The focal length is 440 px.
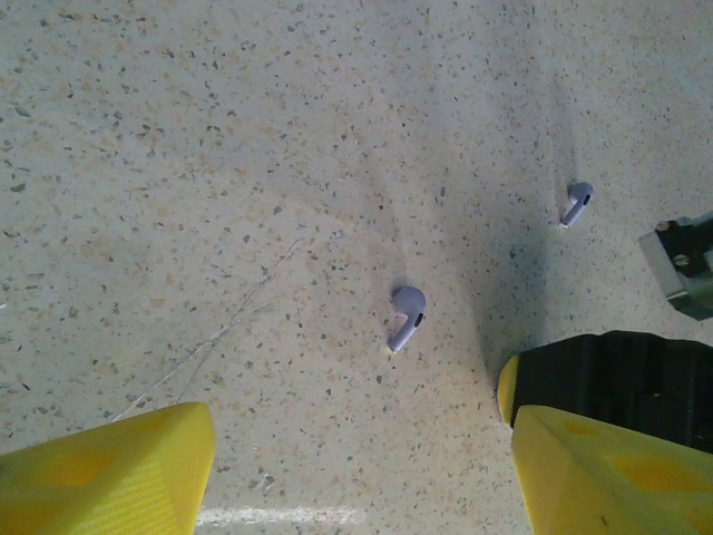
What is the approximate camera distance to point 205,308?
17.7 centimetres

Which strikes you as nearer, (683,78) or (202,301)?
(202,301)

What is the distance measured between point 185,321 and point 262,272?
0.037 metres

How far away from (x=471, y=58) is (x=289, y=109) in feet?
0.396

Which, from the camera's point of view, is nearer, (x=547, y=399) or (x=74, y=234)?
(x=74, y=234)

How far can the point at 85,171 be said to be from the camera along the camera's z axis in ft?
0.511

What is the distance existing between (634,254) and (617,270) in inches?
1.03

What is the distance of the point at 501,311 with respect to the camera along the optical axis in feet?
0.854

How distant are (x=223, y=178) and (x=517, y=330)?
0.634ft

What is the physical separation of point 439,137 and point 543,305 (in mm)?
129

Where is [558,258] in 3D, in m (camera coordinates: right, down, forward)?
(0.134, -0.006, 0.286)

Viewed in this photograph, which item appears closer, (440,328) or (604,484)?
(604,484)

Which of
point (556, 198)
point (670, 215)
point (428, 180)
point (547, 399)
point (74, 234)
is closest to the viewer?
point (74, 234)

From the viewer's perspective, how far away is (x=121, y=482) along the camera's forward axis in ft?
0.198

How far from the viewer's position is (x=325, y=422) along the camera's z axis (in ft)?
0.668

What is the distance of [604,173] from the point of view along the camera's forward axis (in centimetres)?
31.1

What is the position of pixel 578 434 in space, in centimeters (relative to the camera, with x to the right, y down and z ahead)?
(3.8, 2.8, 7.3)

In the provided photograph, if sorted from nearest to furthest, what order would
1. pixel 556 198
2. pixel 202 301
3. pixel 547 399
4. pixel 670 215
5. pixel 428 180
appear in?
pixel 202 301 < pixel 547 399 < pixel 428 180 < pixel 556 198 < pixel 670 215

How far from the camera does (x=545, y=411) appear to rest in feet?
0.269

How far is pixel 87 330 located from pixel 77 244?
31mm

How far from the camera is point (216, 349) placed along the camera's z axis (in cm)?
17.9

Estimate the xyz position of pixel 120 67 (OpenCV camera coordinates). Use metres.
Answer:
(-0.088, -0.075, 0.161)

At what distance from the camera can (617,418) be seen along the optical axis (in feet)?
0.584
